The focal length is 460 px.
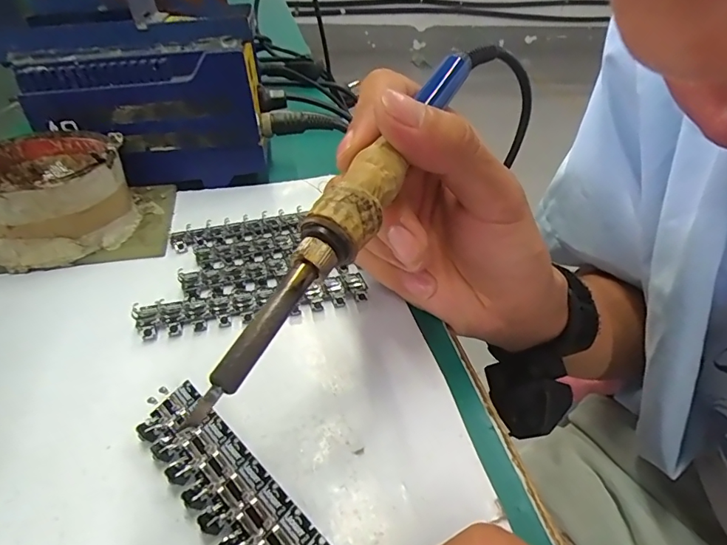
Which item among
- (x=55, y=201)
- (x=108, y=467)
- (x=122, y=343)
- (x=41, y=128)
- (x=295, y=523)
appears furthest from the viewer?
(x=41, y=128)

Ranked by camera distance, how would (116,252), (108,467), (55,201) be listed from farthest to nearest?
(116,252) → (55,201) → (108,467)

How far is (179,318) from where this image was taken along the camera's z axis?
216mm

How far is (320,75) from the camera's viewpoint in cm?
55.2

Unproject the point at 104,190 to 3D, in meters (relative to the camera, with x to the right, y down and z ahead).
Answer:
(-0.143, -0.045, 0.254)

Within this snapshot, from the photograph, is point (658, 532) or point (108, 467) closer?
point (108, 467)

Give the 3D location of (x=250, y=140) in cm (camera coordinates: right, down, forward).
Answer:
(-7.8, -9.1, 31.8)

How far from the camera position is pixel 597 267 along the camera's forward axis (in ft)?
1.150

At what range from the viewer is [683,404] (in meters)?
0.255

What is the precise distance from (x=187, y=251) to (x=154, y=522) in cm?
15.4

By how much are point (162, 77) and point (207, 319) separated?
167 mm

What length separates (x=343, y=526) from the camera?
145 millimetres

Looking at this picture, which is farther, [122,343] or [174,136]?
[174,136]

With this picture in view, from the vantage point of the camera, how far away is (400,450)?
0.164 meters

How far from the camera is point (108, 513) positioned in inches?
5.79

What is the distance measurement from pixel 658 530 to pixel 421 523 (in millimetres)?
249

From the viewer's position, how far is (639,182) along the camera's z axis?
27.8 cm

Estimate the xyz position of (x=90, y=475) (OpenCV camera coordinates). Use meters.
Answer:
(-0.093, 0.069, 0.157)

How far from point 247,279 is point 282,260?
0.078ft

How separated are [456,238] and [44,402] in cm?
17.9

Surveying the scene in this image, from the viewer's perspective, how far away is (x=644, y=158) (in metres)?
0.264

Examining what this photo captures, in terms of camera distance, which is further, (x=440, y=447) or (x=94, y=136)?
(x=94, y=136)

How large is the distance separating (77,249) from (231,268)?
8.4 centimetres
